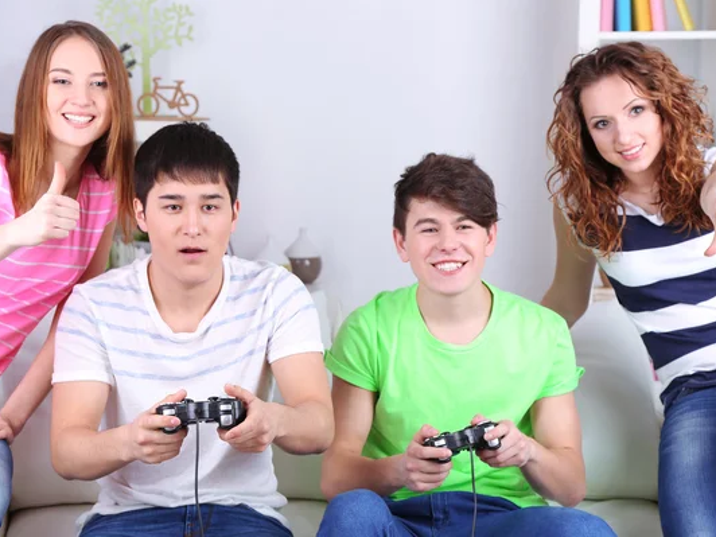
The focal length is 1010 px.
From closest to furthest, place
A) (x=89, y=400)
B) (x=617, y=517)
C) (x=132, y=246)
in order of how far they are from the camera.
(x=89, y=400) < (x=617, y=517) < (x=132, y=246)

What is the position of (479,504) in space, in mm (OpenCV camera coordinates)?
(208, 402, 1728)

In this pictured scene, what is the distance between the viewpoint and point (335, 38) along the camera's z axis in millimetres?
3290

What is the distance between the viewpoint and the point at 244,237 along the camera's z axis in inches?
133

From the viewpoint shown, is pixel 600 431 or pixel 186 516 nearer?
pixel 186 516

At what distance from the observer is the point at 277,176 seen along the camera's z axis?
336 cm

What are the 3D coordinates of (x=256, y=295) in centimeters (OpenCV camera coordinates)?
(-18, 5, 178)

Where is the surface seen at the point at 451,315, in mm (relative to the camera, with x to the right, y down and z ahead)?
(168, 84, 1813)

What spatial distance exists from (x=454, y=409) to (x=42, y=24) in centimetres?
210

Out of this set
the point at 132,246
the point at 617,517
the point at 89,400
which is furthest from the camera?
the point at 132,246

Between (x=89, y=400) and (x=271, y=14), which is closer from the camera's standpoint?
(x=89, y=400)

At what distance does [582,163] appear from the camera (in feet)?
6.46

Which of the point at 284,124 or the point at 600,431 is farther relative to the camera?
the point at 284,124

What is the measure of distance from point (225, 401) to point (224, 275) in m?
0.41

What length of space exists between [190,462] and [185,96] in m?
1.68

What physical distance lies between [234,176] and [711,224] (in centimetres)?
89

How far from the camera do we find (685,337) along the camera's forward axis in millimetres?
1928

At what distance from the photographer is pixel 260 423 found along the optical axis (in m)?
1.50

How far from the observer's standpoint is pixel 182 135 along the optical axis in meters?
1.77

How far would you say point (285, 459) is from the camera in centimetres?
209

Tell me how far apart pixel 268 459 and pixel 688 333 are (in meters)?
0.83

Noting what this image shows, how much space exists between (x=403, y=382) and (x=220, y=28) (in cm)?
184

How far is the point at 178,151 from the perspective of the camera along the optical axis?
1748 millimetres
